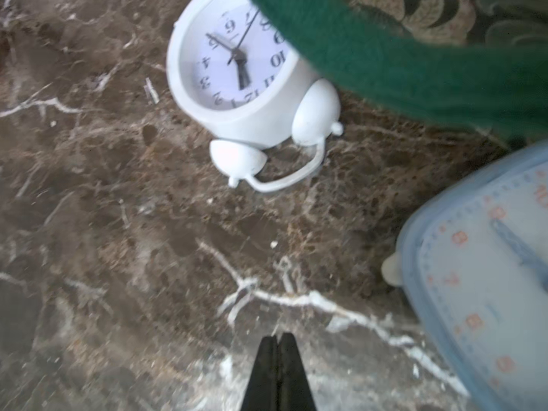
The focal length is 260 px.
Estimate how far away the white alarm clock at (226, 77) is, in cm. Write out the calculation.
Real size ≈ 12.0 cm
Endpoints: (175, 23), (314, 170)
Size in pixels = √((314 - 175)² + (170 - 23)²) = 202 px
Distance from the camera = focal length × real size / size in pixels = 260 × 12.0 / 202 = 15.4 cm
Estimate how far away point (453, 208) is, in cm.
10.2
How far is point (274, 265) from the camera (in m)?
0.159
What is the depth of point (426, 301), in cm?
9.9
